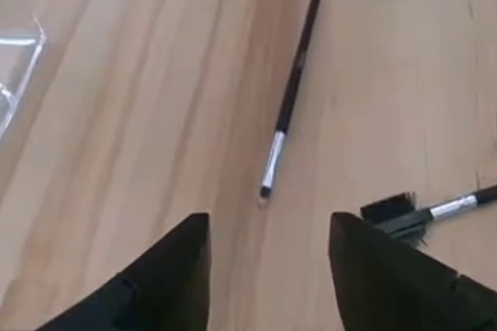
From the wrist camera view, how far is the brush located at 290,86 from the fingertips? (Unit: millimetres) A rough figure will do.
167 mm
